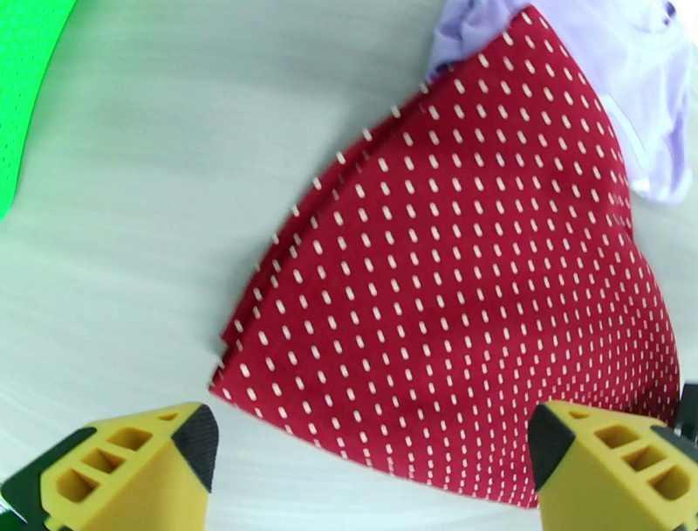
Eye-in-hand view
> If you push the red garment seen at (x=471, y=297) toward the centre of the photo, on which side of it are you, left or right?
right
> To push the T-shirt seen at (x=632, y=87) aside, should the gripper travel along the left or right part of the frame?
right
